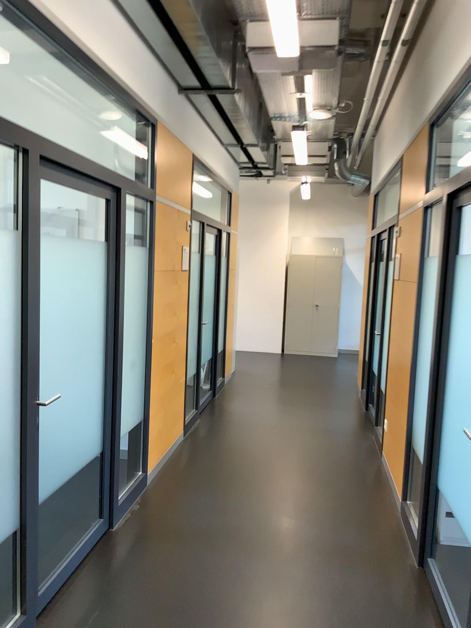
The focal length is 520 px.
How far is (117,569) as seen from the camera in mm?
2762

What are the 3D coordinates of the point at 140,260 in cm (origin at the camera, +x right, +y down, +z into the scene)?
(-65, -32, 359)

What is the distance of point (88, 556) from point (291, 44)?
3072mm

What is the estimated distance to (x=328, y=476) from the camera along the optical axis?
4.09 metres

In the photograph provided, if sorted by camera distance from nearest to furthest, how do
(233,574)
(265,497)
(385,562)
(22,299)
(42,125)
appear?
1. (22,299)
2. (233,574)
3. (385,562)
4. (265,497)
5. (42,125)

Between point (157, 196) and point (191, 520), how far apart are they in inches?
92.6

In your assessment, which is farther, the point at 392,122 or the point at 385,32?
the point at 392,122

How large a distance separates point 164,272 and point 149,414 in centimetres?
112

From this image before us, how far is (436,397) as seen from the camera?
2.85 metres

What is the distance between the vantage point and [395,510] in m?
3.52

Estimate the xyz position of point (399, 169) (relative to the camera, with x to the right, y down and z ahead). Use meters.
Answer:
(1.34, -1.12, 4.23)

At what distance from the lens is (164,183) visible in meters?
4.13

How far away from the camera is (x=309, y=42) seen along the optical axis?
10.7 feet

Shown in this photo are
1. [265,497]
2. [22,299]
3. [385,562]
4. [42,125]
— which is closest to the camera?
[22,299]

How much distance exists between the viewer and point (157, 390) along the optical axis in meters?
4.13

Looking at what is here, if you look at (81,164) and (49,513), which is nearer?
(81,164)

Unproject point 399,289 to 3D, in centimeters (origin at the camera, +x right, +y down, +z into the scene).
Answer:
(123, -13, 388)

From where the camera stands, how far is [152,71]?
3428 millimetres

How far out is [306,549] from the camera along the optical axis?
3027 mm

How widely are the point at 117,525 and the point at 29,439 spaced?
1368mm

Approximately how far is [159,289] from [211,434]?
1.67 meters

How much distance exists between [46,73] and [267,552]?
3.76 meters

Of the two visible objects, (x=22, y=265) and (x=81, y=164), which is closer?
(x=22, y=265)
